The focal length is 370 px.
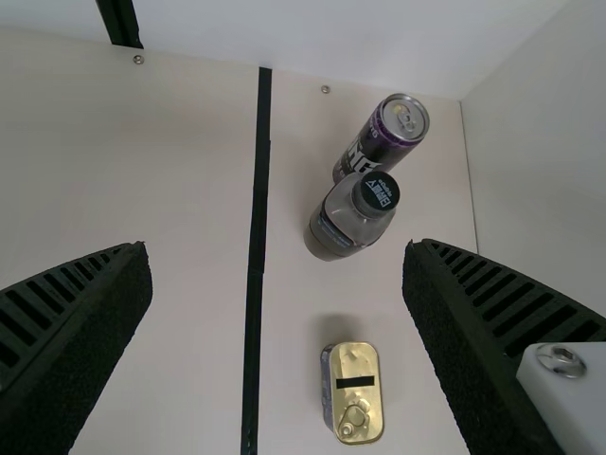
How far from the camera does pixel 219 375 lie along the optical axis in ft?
1.331

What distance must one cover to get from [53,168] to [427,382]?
0.514 metres

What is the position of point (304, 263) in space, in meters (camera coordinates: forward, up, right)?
(0.462, -0.046, 0.001)

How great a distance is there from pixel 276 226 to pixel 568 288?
33.1cm

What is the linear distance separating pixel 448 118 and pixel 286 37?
27.9cm

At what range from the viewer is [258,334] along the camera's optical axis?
427mm

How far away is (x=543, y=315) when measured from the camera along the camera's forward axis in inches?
2.81

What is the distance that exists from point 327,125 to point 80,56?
0.331 meters

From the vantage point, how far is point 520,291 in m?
0.079

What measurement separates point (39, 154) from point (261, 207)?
26.4 centimetres

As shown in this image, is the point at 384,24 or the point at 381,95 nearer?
the point at 384,24

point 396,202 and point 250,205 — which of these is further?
point 250,205

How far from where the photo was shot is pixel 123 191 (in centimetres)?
43.6

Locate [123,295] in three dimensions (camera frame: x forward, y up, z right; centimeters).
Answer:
(9.3, -1.7, -4.5)

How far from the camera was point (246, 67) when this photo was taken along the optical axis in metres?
0.520

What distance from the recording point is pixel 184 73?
496mm

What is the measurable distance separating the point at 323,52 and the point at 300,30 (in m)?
0.048

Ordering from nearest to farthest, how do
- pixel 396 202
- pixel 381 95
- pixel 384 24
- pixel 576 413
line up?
pixel 576 413, pixel 396 202, pixel 384 24, pixel 381 95

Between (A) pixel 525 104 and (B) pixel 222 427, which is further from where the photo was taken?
(A) pixel 525 104

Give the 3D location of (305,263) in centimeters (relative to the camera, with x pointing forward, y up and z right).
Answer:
(46.3, -4.5, 0.2)

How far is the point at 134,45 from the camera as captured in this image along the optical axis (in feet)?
1.600

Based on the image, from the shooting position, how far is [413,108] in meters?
0.376

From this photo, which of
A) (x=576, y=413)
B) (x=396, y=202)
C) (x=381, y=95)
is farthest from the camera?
(x=381, y=95)
